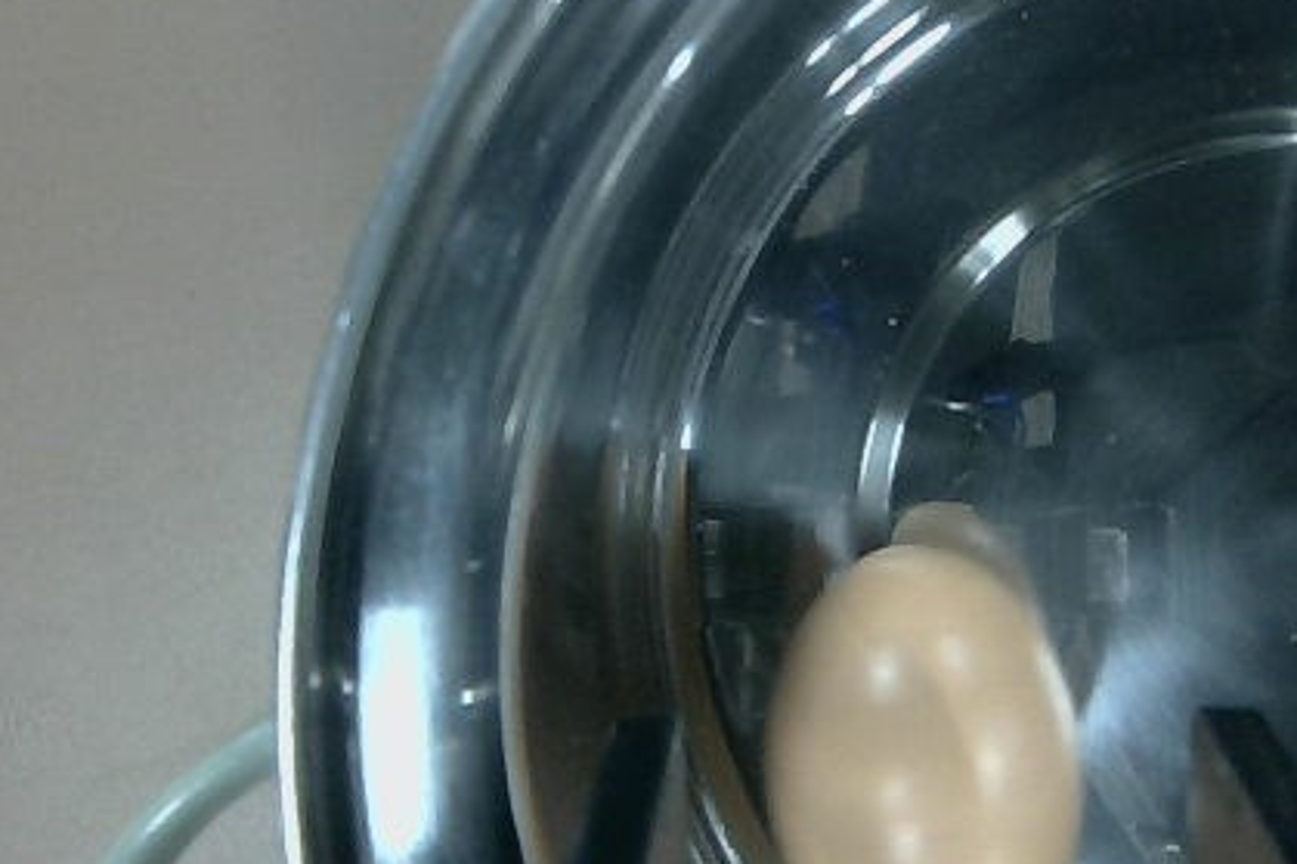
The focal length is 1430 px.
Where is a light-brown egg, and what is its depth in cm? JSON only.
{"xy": [920, 732], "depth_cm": 18.7}
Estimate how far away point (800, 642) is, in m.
0.197
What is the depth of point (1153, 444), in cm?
22.2
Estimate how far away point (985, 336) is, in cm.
22.3
